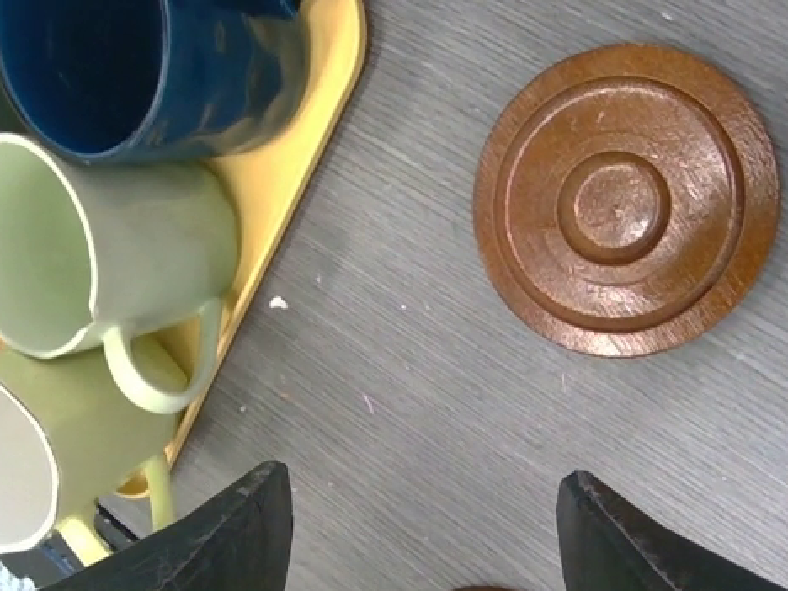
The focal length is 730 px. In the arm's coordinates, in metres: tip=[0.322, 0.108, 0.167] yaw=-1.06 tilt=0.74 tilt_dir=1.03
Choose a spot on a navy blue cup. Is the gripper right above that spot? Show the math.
Navy blue cup: pixel (211, 54)
Going straight down, the gripper lands at: (586, 358)
Offset right in the picture ≈ -0.121 m
Offset up in the picture ≈ 0.107 m
Picture right, in the arm's axes = (cos(yaw), sin(yaw)) = (cos(-1.06), sin(-1.06)) = (0.489, -0.872)
Picture up, in the arm's axes = (-sin(yaw), cos(yaw)) = (0.872, 0.489)
Move = offset right × picture right + offset up × picture up = -0.121 × (0.489, -0.872) + 0.107 × (0.872, 0.489) = (0.034, 0.158) m
Goal = tip + move = (0.322, 0.108) + (0.034, 0.158) = (0.356, 0.266) m
Length of the move = √(0.034² + 0.158²) = 0.162 m
Lined up (within 0.02 m)? 0.162 ≥ 0.02, so no
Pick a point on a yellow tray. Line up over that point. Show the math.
Yellow tray: pixel (265, 175)
Going straight down, the gripper lands at: (586, 358)
Offset right in the picture ≈ -0.154 m
Offset up in the picture ≈ 0.071 m
Picture right, in the arm's axes = (cos(yaw), sin(yaw)) = (cos(-1.06), sin(-1.06)) = (0.489, -0.872)
Picture up, in the arm's axes = (-sin(yaw), cos(yaw)) = (0.872, 0.489)
Move = offset right × picture right + offset up × picture up = -0.154 × (0.489, -0.872) + 0.071 × (0.872, 0.489) = (-0.013, 0.169) m
Goal = tip + move = (0.322, 0.108) + (-0.013, 0.169) = (0.309, 0.277) m
Length of the move = √((-0.013)² + 0.169²) = 0.169 m
Already lined up (within 0.02 m)? 0.169 ≥ 0.02, so no
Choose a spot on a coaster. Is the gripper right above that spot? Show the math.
Coaster: pixel (627, 175)
Going straight down, the gripper lands at: (586, 358)
Offset right in the picture ≈ 0.011 m
Offset up in the picture ≈ 0.067 m
Picture right, in the arm's axes = (cos(yaw), sin(yaw)) = (cos(-1.06), sin(-1.06)) = (0.489, -0.872)
Picture up, in the arm's axes = (-sin(yaw), cos(yaw)) = (0.872, 0.489)
Move = offset right × picture right + offset up × picture up = 0.011 × (0.489, -0.872) + 0.067 × (0.872, 0.489) = (0.064, 0.023) m
Goal = tip + move = (0.322, 0.108) + (0.064, 0.023) = (0.386, 0.131) m
Length of the move = √(0.064² + 0.023²) = 0.068 m
Lined up (within 0.02 m)? 0.068 ≥ 0.02, so no
